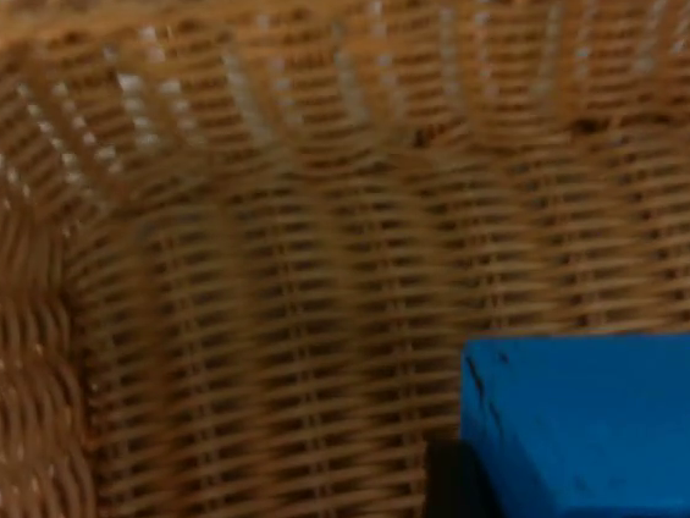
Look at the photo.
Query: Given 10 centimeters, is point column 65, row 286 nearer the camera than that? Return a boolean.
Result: false
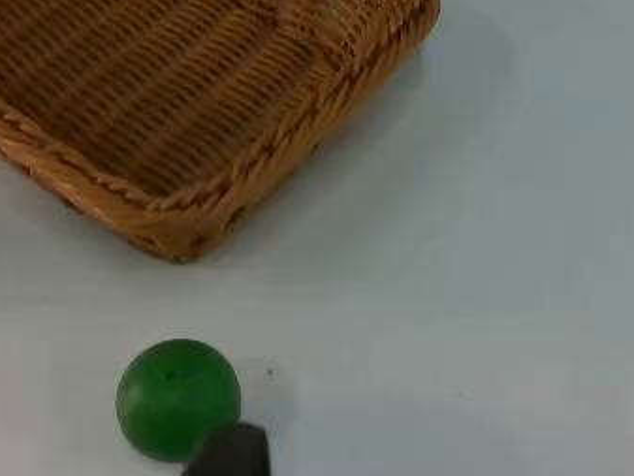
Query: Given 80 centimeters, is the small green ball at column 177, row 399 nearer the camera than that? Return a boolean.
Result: true
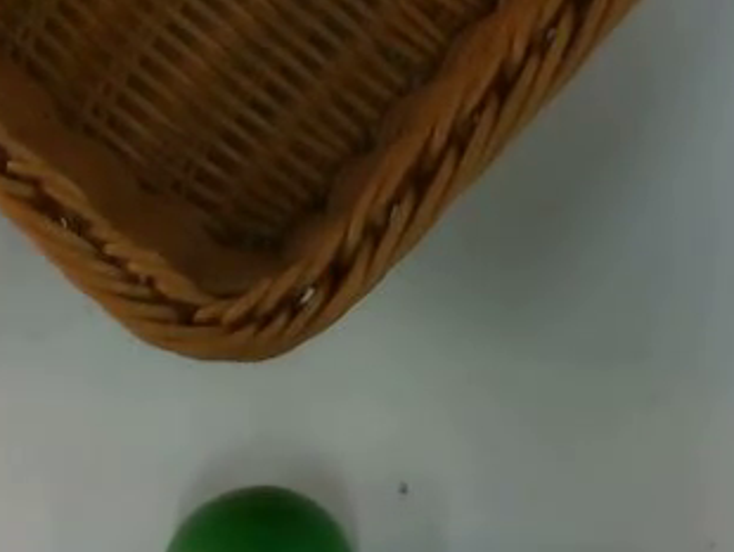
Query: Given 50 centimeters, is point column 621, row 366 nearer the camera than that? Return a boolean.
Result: true
